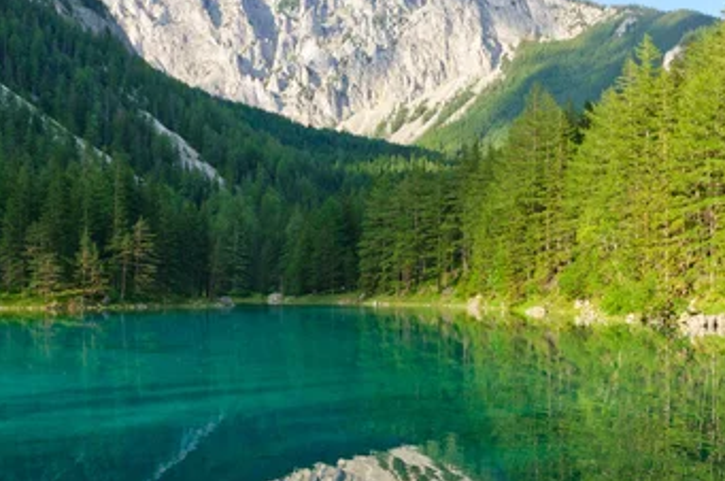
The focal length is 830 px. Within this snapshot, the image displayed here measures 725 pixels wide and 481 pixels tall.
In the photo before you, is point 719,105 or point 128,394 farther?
point 719,105

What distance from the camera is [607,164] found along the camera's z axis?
2599 inches

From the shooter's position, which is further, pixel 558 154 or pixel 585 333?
pixel 558 154

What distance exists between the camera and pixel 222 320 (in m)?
74.3

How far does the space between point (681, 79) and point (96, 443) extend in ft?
197

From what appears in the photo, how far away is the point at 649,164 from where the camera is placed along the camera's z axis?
59.6 m

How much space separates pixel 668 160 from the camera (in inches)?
2284

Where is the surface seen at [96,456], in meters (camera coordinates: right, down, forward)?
(-5.74, 4.73, 18.79)

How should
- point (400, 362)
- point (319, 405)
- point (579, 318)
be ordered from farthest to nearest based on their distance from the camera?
point (579, 318)
point (400, 362)
point (319, 405)

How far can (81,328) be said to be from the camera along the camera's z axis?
61.3 metres

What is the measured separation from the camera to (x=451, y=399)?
1012 inches

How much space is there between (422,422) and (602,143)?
4917 centimetres

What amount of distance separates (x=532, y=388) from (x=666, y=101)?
135ft

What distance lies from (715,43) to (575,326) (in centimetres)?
2421

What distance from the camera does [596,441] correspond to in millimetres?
18214

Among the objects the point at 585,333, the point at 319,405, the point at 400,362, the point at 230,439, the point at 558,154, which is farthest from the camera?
the point at 558,154

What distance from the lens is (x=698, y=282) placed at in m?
55.1

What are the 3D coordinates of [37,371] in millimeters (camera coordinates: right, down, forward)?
(-12902, 5286, 34950)

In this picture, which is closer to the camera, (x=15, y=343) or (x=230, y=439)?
(x=230, y=439)

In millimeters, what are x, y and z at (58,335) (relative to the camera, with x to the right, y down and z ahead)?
(-19012, 6053, 55071)

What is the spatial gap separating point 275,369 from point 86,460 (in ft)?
56.0

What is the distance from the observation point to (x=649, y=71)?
65.3m

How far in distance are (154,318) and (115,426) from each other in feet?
182
